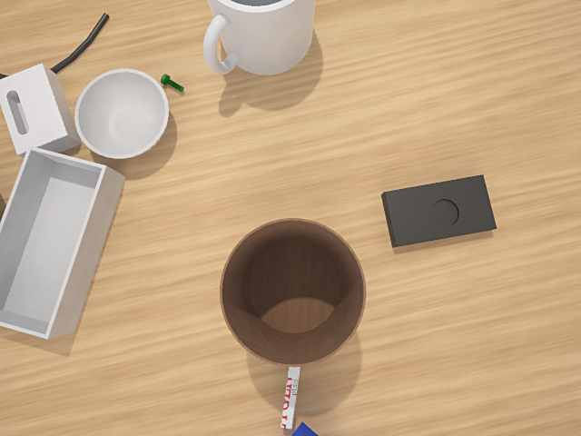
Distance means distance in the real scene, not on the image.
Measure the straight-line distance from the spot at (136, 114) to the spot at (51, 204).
10.7 cm.
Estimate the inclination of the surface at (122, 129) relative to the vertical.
90°.
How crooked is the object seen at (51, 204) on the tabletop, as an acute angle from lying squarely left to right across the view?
75°.
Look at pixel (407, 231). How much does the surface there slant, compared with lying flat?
0°.
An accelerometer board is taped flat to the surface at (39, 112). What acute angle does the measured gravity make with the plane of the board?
90°.
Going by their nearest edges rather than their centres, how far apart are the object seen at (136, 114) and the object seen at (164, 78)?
1.3 cm.
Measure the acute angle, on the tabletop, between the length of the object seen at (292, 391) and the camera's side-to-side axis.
82°.
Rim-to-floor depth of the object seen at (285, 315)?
9.9 cm.
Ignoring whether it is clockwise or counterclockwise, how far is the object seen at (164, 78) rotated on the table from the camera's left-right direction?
31°.
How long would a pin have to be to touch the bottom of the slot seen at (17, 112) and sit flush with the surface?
1.3 cm.
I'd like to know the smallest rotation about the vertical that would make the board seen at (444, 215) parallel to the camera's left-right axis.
10°.
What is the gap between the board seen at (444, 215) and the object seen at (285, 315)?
4.9 cm.
